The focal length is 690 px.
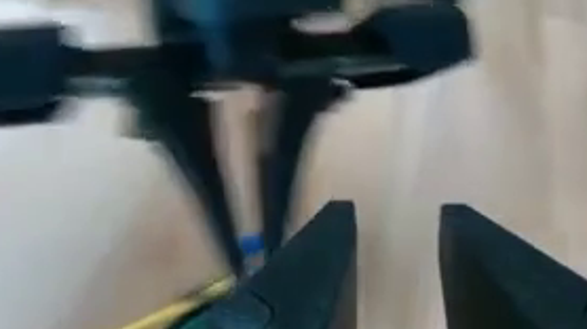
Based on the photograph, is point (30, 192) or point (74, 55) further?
point (30, 192)

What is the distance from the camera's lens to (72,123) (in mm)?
367

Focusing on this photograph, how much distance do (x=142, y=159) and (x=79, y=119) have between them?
4.7 centimetres

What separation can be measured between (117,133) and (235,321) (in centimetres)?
30.7

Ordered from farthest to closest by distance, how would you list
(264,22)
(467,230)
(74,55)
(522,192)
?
1. (522,192)
2. (74,55)
3. (264,22)
4. (467,230)

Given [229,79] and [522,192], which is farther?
[522,192]

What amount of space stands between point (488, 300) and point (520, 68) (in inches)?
14.42

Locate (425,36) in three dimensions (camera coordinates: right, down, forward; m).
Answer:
(0.052, -0.050, 0.261)

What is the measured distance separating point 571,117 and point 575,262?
0.11 meters

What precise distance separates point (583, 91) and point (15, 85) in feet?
1.05

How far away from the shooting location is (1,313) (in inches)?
11.30

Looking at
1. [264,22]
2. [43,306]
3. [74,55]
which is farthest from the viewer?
[43,306]

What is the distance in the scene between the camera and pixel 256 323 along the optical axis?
68 millimetres

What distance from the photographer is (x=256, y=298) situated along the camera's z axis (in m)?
0.07

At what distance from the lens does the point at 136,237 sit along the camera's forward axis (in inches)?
12.36

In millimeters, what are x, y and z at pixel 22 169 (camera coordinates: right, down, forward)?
(-131, 2, 342)

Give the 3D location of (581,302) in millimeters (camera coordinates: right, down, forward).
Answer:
(30, 14, 71)

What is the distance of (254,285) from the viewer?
0.08 meters

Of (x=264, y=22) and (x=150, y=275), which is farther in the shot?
(x=150, y=275)

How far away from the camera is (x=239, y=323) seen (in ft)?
0.22

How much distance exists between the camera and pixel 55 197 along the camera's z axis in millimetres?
329

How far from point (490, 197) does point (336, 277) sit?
27.5 centimetres

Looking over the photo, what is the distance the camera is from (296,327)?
0.07 metres
